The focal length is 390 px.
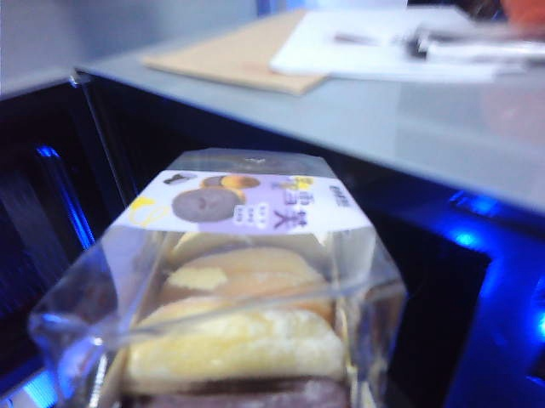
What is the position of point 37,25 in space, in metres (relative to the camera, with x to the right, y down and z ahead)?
(-0.245, -0.181, 0.396)

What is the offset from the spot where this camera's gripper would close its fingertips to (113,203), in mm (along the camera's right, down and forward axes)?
(-135, -36, 245)

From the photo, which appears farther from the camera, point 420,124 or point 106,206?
point 106,206

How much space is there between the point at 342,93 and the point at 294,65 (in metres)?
0.06

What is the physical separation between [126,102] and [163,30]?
31.8 centimetres

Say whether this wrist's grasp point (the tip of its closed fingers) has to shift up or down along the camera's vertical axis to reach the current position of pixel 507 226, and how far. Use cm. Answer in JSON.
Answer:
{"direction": "up", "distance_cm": 2.9}

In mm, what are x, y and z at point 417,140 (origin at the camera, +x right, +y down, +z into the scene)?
(57, -25, 159)

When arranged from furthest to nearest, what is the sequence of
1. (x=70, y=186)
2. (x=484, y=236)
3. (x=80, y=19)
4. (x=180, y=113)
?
(x=80, y=19) > (x=70, y=186) > (x=180, y=113) > (x=484, y=236)

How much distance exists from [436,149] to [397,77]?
0.298ft

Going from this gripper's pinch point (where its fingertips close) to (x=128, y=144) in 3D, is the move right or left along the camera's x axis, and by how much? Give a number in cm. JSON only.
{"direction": "left", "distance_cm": 11.1}

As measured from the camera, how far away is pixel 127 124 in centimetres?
30.1

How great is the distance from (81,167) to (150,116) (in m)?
0.10

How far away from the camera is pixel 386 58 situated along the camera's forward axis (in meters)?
0.26

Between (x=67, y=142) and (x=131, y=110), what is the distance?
0.07 meters

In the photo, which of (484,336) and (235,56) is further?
(235,56)

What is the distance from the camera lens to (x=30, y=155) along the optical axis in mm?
285

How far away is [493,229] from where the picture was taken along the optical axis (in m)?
0.14

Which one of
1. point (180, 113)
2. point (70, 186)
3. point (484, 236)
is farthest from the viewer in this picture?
point (70, 186)

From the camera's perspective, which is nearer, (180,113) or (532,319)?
(532,319)

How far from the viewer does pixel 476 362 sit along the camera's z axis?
183 millimetres

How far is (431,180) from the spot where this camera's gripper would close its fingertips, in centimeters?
9.8

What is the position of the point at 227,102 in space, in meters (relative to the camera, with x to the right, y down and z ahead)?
(-0.027, -0.054, 0.210)

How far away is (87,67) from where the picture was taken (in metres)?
0.29

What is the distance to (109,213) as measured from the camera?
1.127 ft

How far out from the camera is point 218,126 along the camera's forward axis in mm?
212

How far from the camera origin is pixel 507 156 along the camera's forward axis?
144mm

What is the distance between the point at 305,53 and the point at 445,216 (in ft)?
0.55
